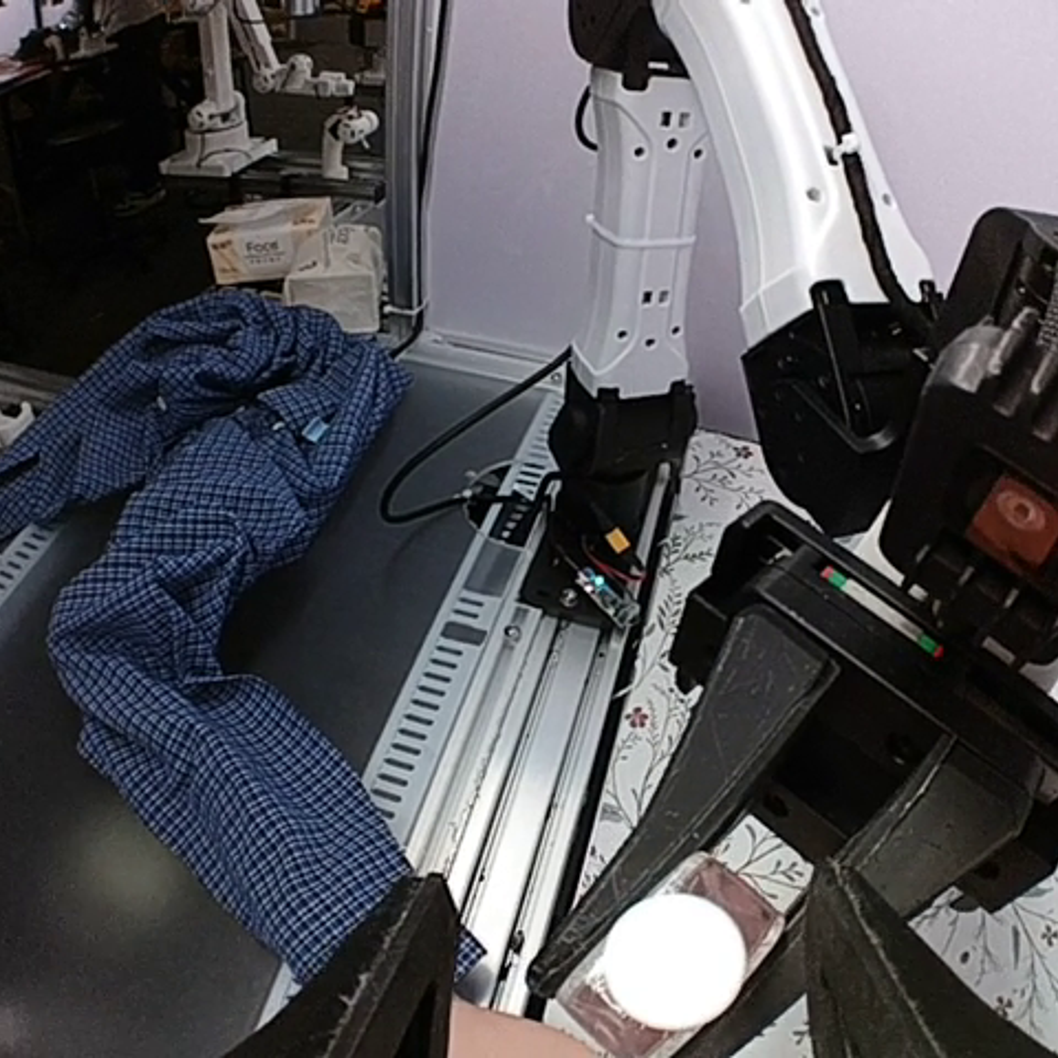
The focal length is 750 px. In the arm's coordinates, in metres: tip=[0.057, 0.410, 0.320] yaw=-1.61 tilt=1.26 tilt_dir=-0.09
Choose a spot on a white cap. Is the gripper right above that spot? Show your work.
White cap: pixel (673, 964)
Going straight down, the gripper lands at: (608, 944)
Gap right in the image ~ 0.003 m
Gap up in the image ~ -0.013 m
Image right, in the arm's axes = (cos(yaw), sin(yaw)) = (cos(-1.61), sin(-1.61)) = (-0.039, -0.999)
Image up, in the arm's axes = (-sin(yaw), cos(yaw)) = (0.999, -0.039)
Move = gap right * image right + gap up * image up = 0.003 * (-0.039, -0.999) + (-0.013) * (0.999, -0.039) = (-0.013, -0.002) m
New position = tip + move = (0.057, 0.410) + (-0.013, -0.002) = (0.044, 0.408) m
Distance to move = sqrt((-0.013)**2 + (-0.002)**2) = 0.013 m
Lined up (within 0.02 m)? 0.013 < 0.02, so yes
